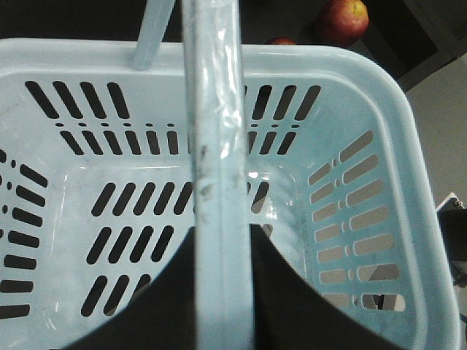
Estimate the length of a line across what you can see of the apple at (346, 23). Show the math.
Actual span ≈ 8.4 cm
Endpoints: (314, 23), (368, 23)
Span in the image = 368 − 314 = 54 px
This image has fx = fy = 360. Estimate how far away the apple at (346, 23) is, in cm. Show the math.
Distance = focal length × actual span ÷ span in the image = 360 × 8.4 ÷ 54 = 56.0 cm
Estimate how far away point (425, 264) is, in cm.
18.9
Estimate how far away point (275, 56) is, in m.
0.217
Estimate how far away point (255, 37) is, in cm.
58.4
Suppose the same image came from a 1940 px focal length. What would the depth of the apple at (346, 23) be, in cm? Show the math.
Distance = focal length × actual span ÷ span in the image = 1940 × 8.4 ÷ 54 = 301.8 cm
